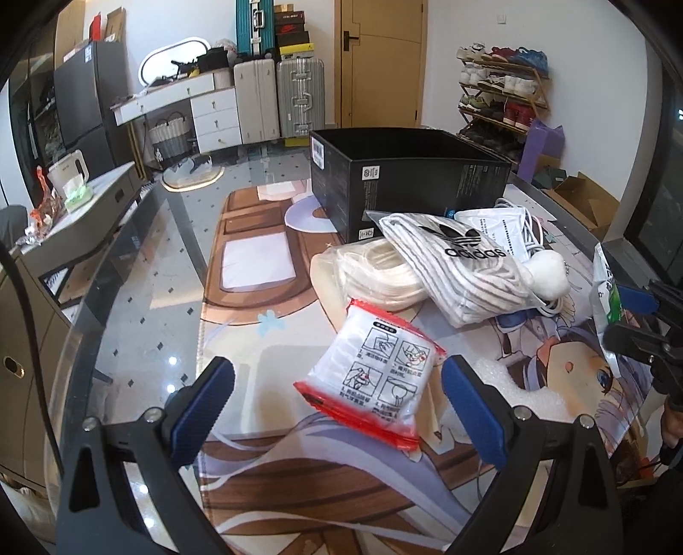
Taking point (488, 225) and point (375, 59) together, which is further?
point (375, 59)

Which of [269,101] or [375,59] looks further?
[375,59]

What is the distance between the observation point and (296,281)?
184mm

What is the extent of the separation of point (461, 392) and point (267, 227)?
0.687 ft

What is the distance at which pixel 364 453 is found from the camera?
0.341 ft

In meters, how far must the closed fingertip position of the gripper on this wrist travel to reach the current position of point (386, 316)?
0.030

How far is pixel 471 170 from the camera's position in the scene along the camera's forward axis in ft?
0.630

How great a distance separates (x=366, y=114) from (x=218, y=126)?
140.7 centimetres

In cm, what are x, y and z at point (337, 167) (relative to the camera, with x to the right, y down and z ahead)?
(-0.2, -8.7, 18.3)

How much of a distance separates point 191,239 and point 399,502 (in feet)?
0.887

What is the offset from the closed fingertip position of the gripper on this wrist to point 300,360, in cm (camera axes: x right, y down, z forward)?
(-2.2, 0.7, 1.0)

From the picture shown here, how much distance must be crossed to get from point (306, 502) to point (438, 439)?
70 millimetres

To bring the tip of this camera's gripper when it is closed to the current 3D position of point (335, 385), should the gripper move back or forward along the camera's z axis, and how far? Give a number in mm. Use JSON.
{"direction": "back", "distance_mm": 24}

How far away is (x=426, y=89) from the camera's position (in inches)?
79.31

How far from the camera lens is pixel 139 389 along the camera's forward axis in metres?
0.121

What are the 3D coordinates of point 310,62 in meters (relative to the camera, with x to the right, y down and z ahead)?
(-0.207, -1.557, 1.348)

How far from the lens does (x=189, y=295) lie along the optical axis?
17.7 cm

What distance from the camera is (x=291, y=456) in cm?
10.2

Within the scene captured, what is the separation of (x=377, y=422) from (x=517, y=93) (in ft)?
5.740

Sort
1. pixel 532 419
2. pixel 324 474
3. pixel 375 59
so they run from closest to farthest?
pixel 532 419 → pixel 324 474 → pixel 375 59

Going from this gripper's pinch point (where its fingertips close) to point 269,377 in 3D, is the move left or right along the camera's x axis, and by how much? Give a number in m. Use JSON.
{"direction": "left", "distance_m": 0.038}

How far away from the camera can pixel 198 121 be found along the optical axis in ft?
4.743

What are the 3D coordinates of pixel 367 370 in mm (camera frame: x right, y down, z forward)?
(12, 38, 112)

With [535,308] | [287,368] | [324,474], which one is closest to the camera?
[324,474]

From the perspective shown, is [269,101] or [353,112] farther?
[353,112]

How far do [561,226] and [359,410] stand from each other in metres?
0.373

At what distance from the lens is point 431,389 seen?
0.417ft
